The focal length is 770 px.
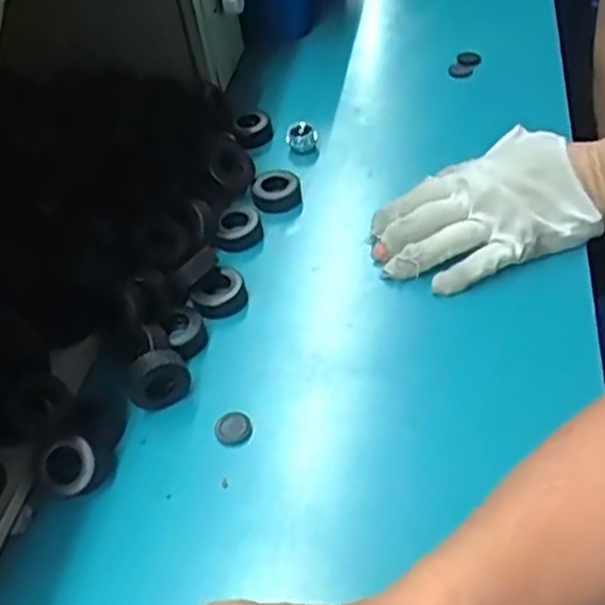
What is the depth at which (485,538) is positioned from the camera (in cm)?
31.1

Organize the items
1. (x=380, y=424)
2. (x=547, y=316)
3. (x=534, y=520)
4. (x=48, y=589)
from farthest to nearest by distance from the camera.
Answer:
(x=547, y=316) → (x=380, y=424) → (x=48, y=589) → (x=534, y=520)

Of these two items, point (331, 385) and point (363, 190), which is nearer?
point (331, 385)

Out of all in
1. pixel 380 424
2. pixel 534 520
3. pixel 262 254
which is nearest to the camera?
pixel 534 520

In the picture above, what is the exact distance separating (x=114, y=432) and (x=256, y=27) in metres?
0.565

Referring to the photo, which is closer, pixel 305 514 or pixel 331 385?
pixel 305 514

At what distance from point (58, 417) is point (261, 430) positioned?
12.0cm

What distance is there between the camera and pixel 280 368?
508 mm

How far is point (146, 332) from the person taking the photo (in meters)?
0.492

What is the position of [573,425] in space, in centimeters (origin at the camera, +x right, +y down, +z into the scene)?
(12.7, 5.8, 35.7)

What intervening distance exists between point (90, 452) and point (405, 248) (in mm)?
250

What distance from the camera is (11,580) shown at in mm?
415

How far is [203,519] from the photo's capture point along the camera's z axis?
43.2 cm

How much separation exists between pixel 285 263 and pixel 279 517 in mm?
226

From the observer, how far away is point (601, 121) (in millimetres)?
1333

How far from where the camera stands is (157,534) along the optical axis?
43.0cm

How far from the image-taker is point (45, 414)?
0.460 m

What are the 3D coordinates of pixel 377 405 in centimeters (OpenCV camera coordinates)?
(4.6, 6.3, 46.8)

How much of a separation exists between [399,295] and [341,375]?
7.6 cm

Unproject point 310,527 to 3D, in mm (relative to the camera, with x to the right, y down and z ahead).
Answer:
(4, 122, 412)

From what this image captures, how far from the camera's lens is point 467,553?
1.003ft

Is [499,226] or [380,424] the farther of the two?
[499,226]

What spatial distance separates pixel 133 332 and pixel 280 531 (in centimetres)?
16.3
